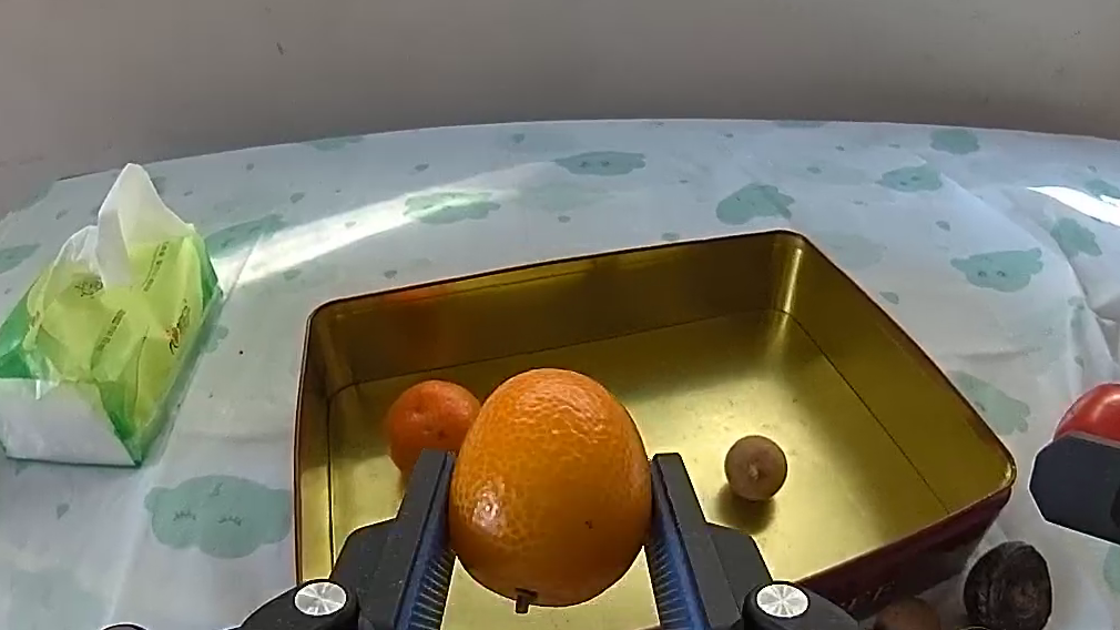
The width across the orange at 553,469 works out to 3.2 cm.
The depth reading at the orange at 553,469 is 10.0 cm.
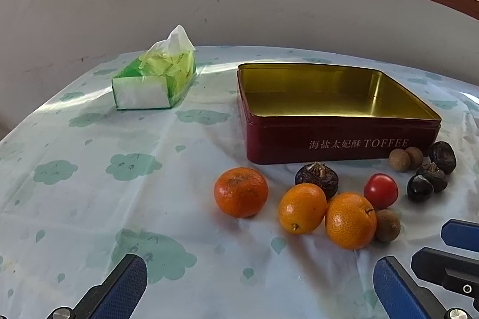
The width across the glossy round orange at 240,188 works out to 4.2 cm.
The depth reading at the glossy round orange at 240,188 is 20.0 cm.
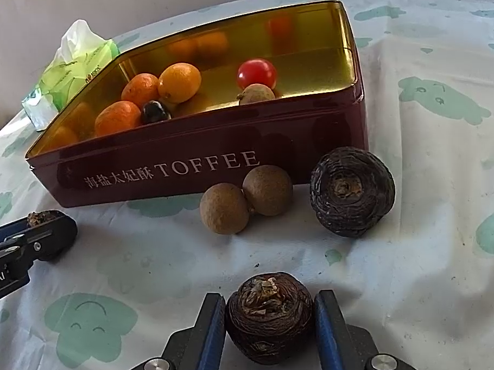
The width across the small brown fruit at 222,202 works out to 2.3 cm.
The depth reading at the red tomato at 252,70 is 23.2 cm.
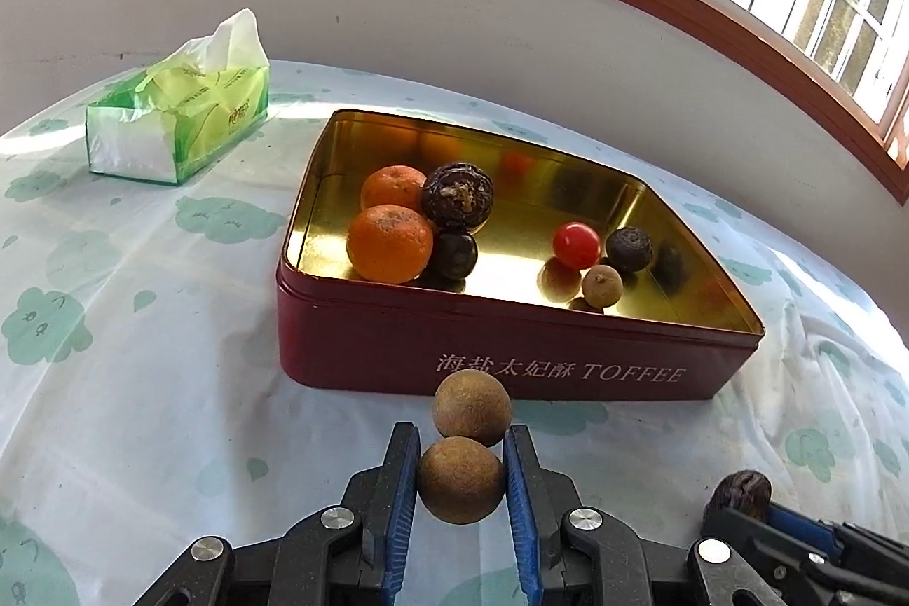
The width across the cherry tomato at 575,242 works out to 3.1 cm.
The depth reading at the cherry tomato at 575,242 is 25.1 cm.
